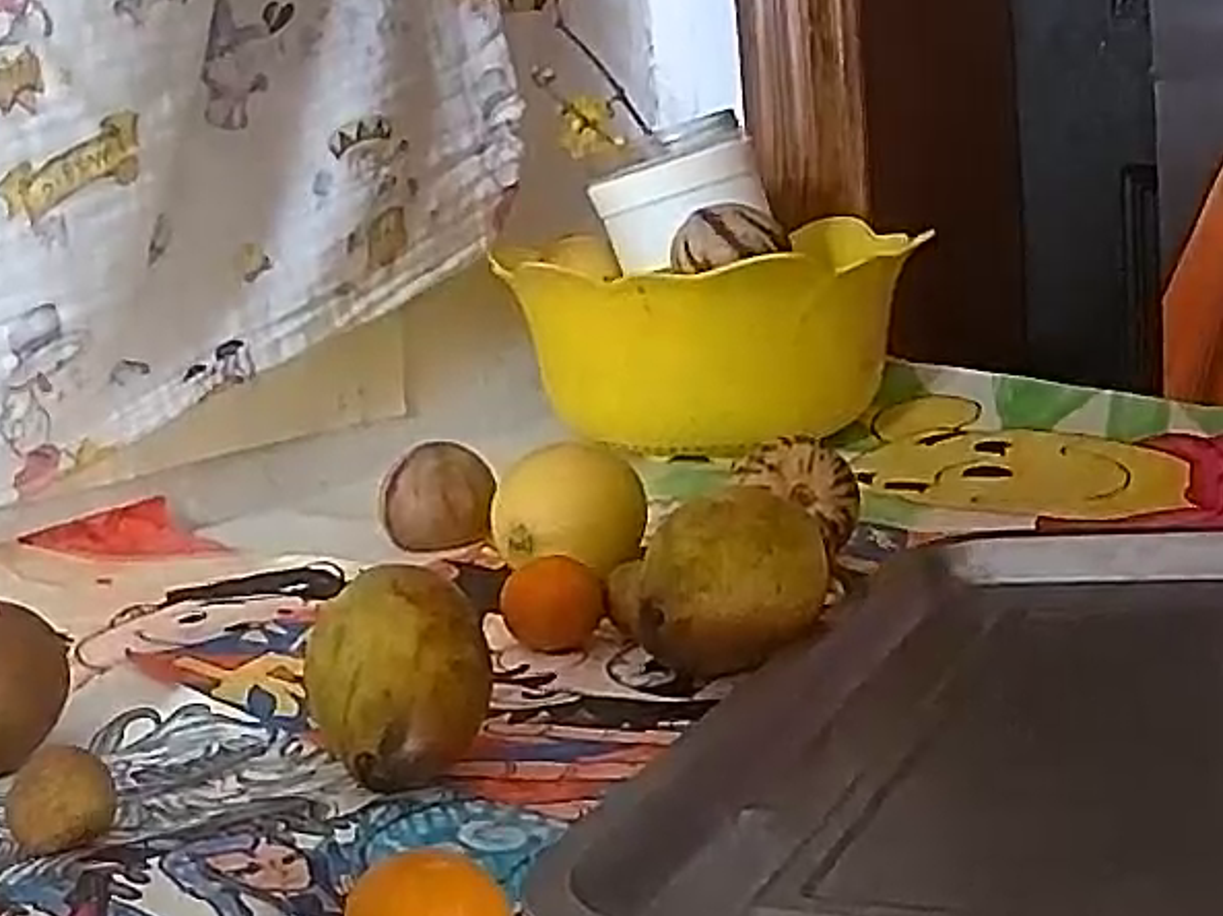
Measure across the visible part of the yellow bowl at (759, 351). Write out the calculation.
Actual span ≈ 16.6 cm
Opposite edges: (538, 351), (888, 330)
Apparent span = √((888 − 538)² + (351 − 330)²) = 351 px
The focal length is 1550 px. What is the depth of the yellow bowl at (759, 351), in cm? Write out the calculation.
Depth = focal length × actual span ÷ apparent span = 1550 × 16.6 ÷ 351 = 73.3 cm
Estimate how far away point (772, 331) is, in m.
0.680
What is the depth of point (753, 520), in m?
0.460
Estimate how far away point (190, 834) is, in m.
0.382
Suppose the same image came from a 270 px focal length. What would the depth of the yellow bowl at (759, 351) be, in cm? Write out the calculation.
Depth = focal length × actual span ÷ apparent span = 270 × 16.6 ÷ 351 = 12.8 cm
